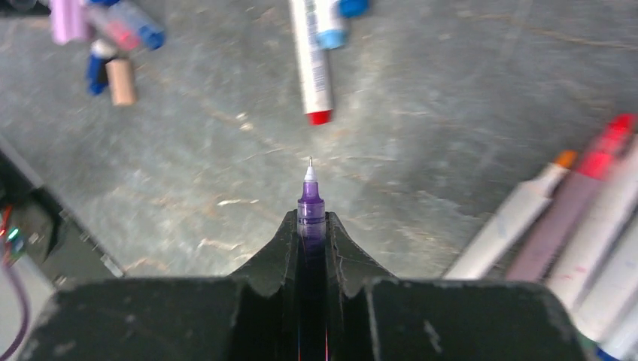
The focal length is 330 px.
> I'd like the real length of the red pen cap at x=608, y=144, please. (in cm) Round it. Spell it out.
Three centimetres
